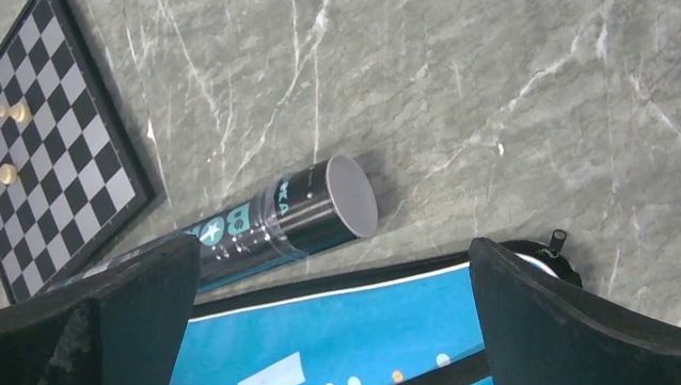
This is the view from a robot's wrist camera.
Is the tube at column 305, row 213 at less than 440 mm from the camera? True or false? true
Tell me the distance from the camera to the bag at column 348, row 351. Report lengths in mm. 362 mm
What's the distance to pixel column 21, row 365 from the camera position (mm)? 71 mm
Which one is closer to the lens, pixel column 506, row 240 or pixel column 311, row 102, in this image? pixel column 506, row 240
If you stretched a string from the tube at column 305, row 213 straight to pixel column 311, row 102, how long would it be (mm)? 118 mm
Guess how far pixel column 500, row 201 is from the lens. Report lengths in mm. 329 mm
